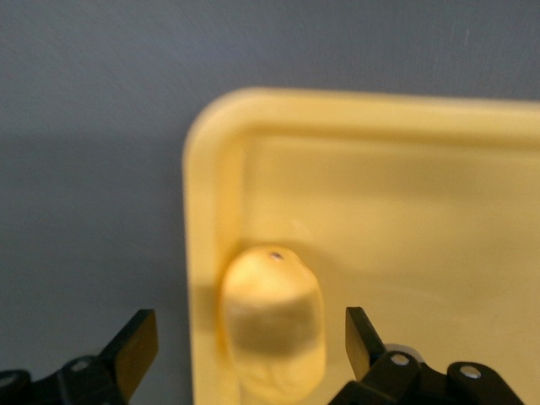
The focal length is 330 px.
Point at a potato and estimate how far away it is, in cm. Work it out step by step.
Location: (272, 319)
Edges: (221, 329), (324, 322)
Apparent span = √((324 - 221)² + (329 - 322)²) = 103 px
Real span ≈ 5.5 cm
Depth = focal length × real span / apparent span = 330 × 5.5 / 103 = 17.6 cm
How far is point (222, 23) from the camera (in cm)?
16.6
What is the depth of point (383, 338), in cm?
21.6
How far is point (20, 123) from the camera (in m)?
0.19
